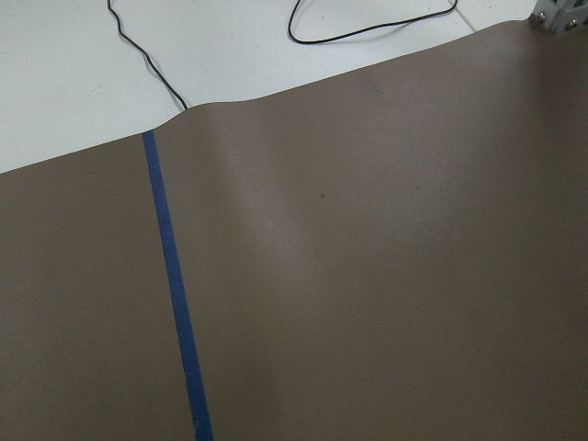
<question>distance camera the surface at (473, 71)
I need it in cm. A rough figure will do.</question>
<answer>37</answer>
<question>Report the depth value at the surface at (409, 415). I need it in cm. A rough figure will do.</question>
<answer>25</answer>
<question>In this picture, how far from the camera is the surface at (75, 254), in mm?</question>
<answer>315</answer>
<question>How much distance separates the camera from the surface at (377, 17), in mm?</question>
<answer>567</answer>
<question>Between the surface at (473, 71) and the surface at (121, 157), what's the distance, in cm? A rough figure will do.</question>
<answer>31</answer>
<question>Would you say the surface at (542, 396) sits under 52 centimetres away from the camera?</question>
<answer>yes</answer>
